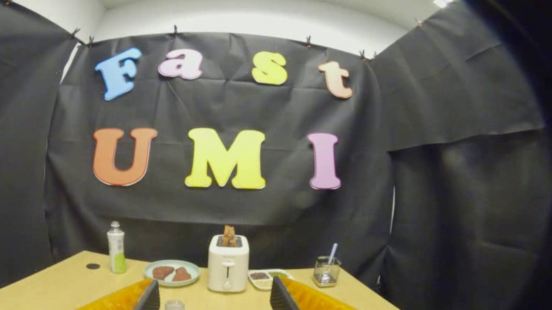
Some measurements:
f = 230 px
the spot at pixel 205,184 range from camera: 0.894 metres
viewer distance to the spot at pixel 200,233: 0.827 metres
camera depth of the spot at pixel 199,113: 0.970 metres
